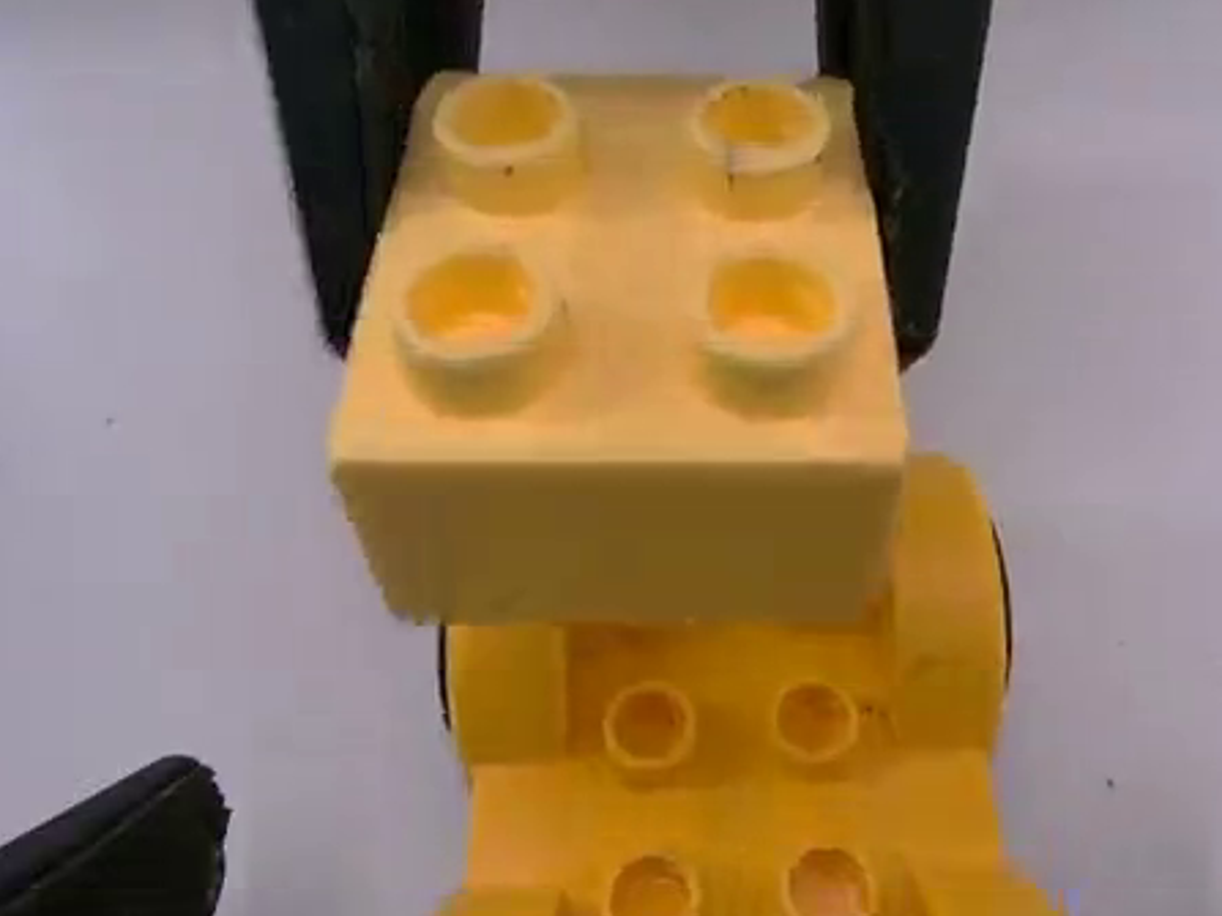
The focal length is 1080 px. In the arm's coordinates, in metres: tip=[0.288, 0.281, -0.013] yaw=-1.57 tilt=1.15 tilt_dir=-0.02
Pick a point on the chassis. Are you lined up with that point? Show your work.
Chassis: pixel (736, 805)
Going straight down, the gripper lands at: (740, 813)
Offset right in the image ≈ 0.000 m
Offset up in the image ≈ 0.003 m
Image right, in the arm's axes = (cos(yaw), sin(yaw)) = (cos(-1.57), sin(-1.57)) = (0.001, -1.000)
Image up, in the arm's axes = (-sin(yaw), cos(yaw)) = (1.000, 0.001)
Move = offset right × image right + offset up × image up = 0.000 × (0.001, -1.000) + 0.003 × (1.000, 0.001) = (0.003, 0.000) m
Goal = tip + move = (0.288, 0.281) + (0.003, 0.000) = (0.291, 0.281) m
Length of the move = √(0.003² + 0.000²) = 0.003 m
Lined up (within 0.02 m)? 0.003 < 0.02, so yes
